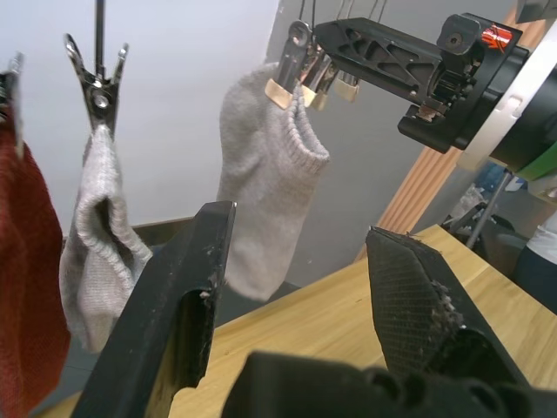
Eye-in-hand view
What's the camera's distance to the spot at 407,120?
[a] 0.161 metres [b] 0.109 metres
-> a
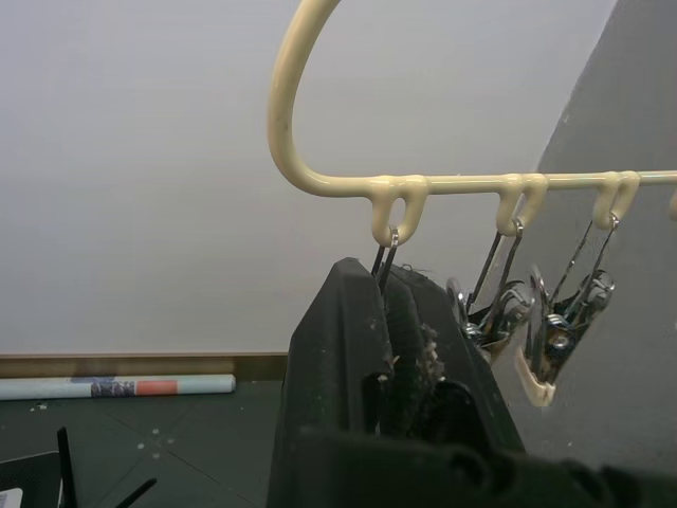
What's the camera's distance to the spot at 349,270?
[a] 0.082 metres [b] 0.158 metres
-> a
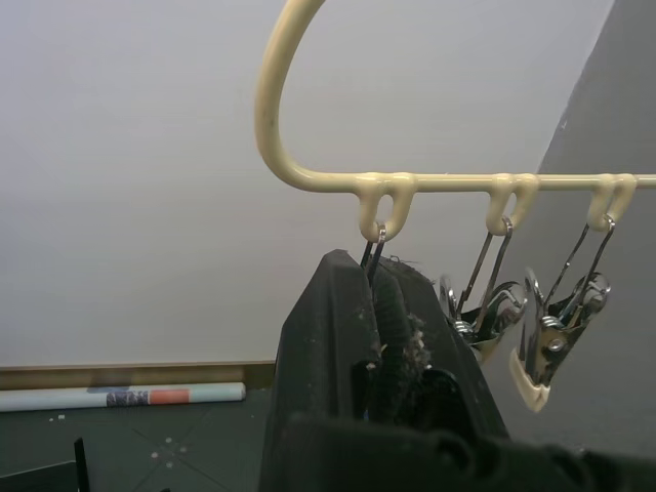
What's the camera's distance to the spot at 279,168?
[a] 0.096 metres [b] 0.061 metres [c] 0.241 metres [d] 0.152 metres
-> a
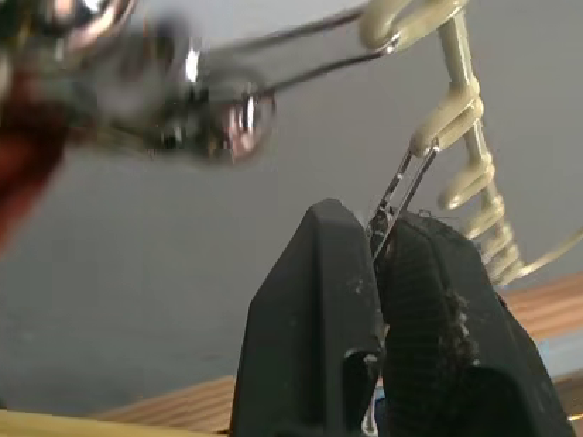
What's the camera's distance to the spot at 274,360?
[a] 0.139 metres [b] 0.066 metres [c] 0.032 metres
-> b
